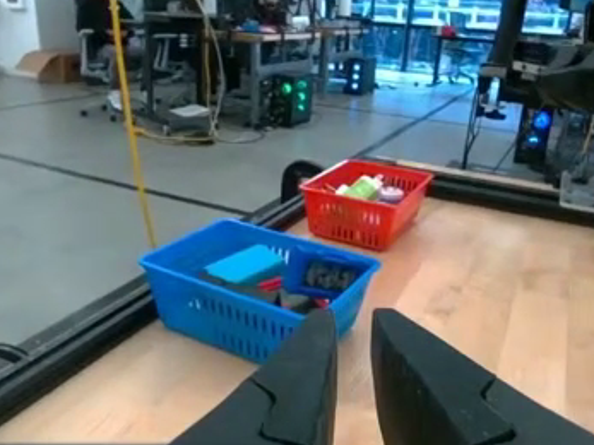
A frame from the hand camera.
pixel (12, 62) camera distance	5821 millimetres
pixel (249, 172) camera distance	3509 millimetres
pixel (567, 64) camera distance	552 millimetres
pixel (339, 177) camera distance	691 millimetres
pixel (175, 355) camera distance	398 millimetres
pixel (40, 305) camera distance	2022 millimetres
